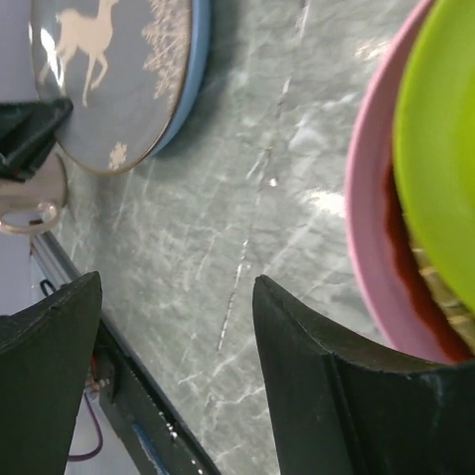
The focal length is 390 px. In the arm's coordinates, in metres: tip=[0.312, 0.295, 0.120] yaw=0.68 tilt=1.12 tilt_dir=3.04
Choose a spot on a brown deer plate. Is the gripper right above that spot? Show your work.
Brown deer plate: pixel (111, 53)
Where the gripper would land: (344, 248)
Offset right in the image: about -0.200 m
Offset up in the image: about 0.133 m
Image right, in the arm's axes = (cos(yaw), sin(yaw)) = (cos(0.68), sin(0.68)) = (0.778, 0.629)
Image up, in the arm's axes = (-sin(yaw), cos(yaw)) = (-0.629, 0.778)
Move = offset right * image right + offset up * image up = -0.200 * (0.778, 0.629) + 0.133 * (-0.629, 0.778) = (-0.239, -0.022) m
New position = tip + move = (0.312, 0.295) + (-0.239, -0.022) = (0.073, 0.273) m
Length of the move = sqrt((-0.239)^2 + (-0.022)^2) = 0.240 m
Lined up (within 0.02 m)? 0.240 >= 0.02, so no
